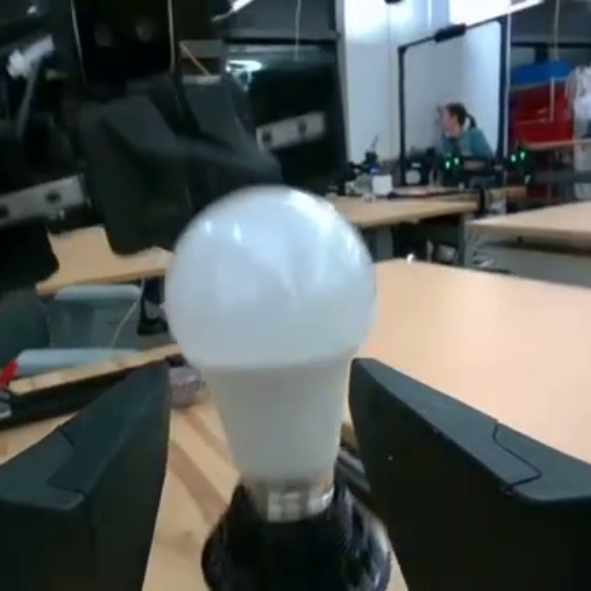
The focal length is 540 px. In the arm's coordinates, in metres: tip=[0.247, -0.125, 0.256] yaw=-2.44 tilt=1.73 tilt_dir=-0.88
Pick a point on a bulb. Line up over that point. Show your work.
Bulb: at (270, 296)
Where the gripper would land: below the image
Offset right in the image ~ 0.001 m
Offset up in the image ~ 0.016 m
Image right, in the arm's axes = (cos(yaw), sin(yaw)) = (cos(-2.44), sin(-2.44)) = (-0.764, -0.645)
Image up, in the arm's axes = (-sin(yaw), cos(yaw)) = (0.645, -0.764)
Move = offset right * image right + offset up * image up = 0.001 * (-0.764, -0.645) + 0.016 * (0.645, -0.764) = (0.010, -0.013) m
Target = tip + move = (0.247, -0.125) + (0.010, -0.013) = (0.257, -0.138) m
Distance to move = sqrt(0.010**2 + (-0.013)**2) = 0.016 m
Lined up before moving (within 0.02 m)? 0.016 < 0.02, so yes
